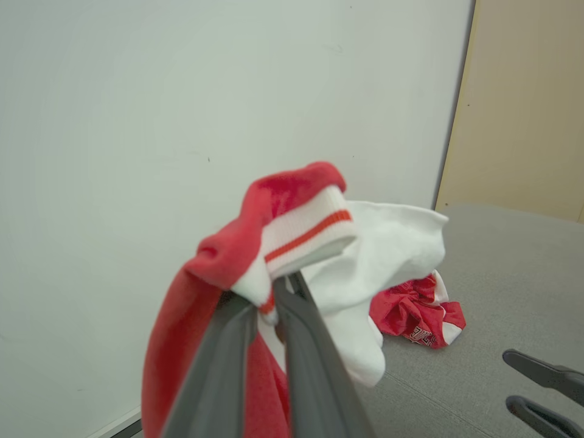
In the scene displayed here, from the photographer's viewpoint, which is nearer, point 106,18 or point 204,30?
point 106,18

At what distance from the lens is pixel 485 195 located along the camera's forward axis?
144.1cm

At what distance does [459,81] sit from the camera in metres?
1.453

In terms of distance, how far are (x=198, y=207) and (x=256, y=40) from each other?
36.7cm

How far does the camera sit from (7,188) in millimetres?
371

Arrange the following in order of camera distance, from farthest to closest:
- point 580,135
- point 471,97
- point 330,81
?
point 471,97, point 580,135, point 330,81

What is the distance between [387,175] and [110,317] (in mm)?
1023

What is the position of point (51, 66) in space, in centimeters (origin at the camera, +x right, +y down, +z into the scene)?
(-33.8, -21.8, 38.0)

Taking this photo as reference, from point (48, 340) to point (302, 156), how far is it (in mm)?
690

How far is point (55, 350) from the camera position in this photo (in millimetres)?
462

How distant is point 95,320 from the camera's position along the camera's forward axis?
19.88 inches

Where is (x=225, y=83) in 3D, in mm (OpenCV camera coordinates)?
(-133, -273, 595)

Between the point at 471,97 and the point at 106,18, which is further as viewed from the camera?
the point at 471,97

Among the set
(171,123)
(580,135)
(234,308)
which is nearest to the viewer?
(234,308)

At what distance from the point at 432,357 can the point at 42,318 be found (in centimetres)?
63.4

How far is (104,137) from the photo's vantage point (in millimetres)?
454

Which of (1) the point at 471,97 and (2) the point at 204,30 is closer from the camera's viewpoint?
(2) the point at 204,30

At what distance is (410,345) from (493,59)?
4.369 ft

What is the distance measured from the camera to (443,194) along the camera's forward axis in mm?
1551

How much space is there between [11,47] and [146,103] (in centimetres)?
19.2

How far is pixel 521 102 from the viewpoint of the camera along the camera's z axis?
4.176 feet

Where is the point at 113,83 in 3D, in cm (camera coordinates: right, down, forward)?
(-28.3, -21.7, 44.5)

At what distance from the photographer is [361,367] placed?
0.138 metres
